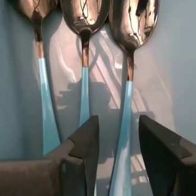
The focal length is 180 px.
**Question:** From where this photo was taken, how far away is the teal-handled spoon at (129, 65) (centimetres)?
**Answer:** 12.3 cm

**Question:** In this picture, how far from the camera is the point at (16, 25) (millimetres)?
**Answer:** 119 mm

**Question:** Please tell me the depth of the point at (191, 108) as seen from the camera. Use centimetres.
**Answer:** 13.1 cm

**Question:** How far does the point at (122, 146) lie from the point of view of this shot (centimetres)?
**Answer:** 12.2 cm

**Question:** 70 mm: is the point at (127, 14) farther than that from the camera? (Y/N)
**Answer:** Y

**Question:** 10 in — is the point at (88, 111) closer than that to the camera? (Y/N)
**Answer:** Y

